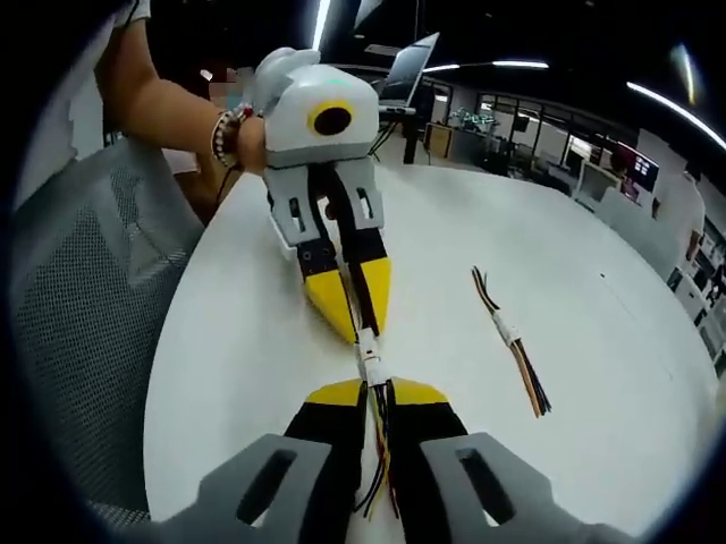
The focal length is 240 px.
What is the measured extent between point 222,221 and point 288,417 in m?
0.288

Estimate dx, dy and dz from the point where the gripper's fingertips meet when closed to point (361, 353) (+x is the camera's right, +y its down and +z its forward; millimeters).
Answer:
(-18, -5, 21)

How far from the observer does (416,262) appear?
0.247 m

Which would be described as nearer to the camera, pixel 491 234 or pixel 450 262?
pixel 450 262

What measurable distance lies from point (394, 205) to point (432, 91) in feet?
20.113

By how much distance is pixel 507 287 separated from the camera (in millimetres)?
227

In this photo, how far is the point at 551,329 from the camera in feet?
0.602

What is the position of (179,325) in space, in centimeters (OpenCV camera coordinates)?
(-16.4, 4.3, 15.3)

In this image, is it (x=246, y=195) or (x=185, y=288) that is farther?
(x=246, y=195)

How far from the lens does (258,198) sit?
0.354m

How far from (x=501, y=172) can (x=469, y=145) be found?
0.841m

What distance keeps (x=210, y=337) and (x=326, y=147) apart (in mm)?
165

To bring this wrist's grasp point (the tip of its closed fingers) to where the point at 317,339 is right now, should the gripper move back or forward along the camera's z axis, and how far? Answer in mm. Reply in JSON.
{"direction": "forward", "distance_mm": 37}

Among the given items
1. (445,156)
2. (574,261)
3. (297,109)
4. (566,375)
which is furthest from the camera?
(445,156)

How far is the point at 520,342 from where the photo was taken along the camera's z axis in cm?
16.0

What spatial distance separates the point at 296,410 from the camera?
0.123m

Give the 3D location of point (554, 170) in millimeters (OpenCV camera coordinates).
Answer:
(3195, -1840, 2994)

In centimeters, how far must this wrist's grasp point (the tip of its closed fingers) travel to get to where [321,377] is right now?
4.7

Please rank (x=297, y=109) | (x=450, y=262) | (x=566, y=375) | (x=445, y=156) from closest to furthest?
(x=297, y=109)
(x=566, y=375)
(x=450, y=262)
(x=445, y=156)

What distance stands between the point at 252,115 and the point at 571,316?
1.269 ft

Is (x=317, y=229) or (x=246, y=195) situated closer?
(x=317, y=229)

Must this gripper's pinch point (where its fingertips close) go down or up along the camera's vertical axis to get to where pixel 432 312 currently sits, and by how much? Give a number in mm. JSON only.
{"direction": "up", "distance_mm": 25}

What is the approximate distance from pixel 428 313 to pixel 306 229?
0.116 m

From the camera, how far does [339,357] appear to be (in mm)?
155

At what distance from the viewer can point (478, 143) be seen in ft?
12.876

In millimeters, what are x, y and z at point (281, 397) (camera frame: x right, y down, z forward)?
(-56, 76, 128)

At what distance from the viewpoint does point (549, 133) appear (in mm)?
3289
